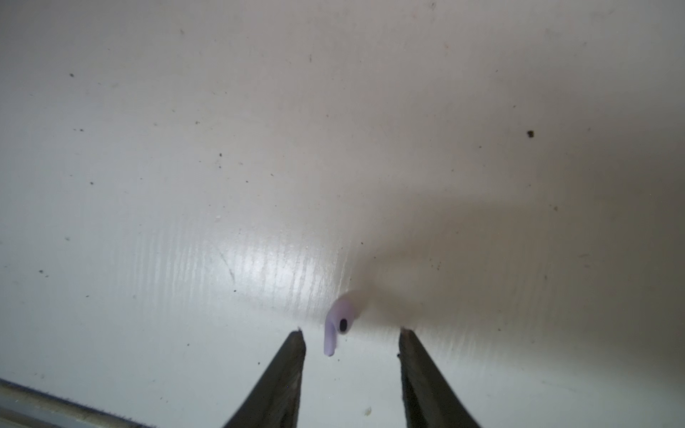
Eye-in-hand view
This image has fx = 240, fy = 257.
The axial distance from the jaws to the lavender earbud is 3.2 centimetres.
